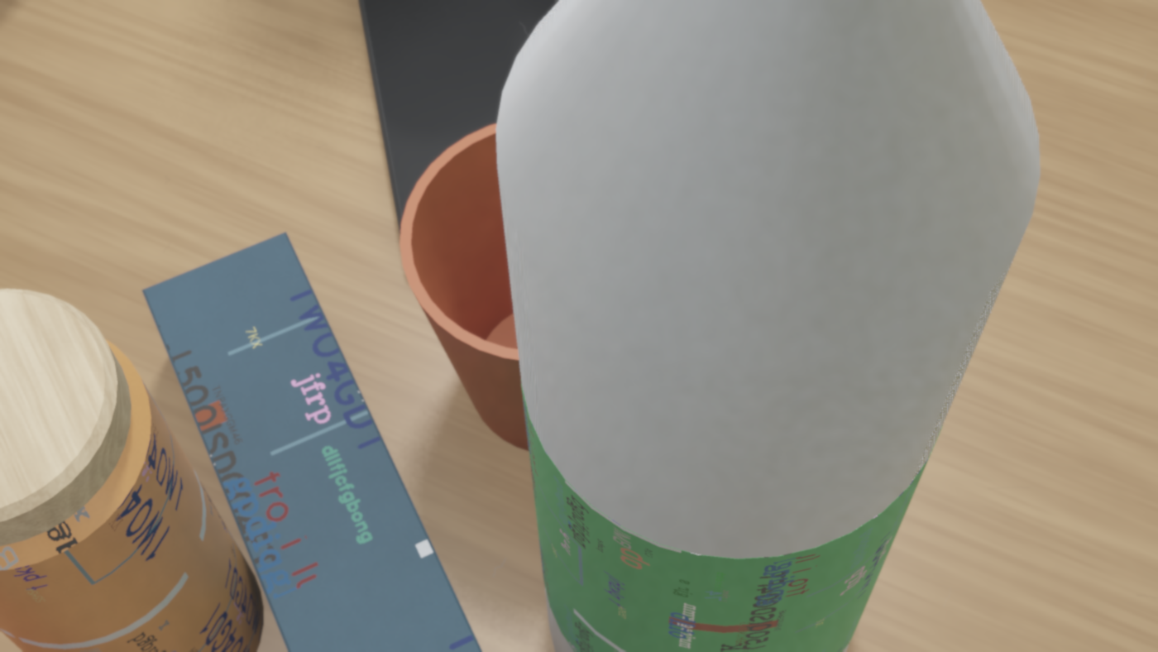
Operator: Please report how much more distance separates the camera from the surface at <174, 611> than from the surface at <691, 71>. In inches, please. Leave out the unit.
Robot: 6.7
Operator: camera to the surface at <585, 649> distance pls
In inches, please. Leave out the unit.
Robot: 15.6
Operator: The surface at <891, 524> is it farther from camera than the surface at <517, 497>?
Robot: no
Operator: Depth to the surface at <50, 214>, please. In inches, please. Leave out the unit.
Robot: 20.8
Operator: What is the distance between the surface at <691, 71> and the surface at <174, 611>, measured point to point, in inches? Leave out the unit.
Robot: 9.1
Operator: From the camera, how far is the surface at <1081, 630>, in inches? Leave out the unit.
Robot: 17.8
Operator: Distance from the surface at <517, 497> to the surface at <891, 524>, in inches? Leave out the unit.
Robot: 6.8
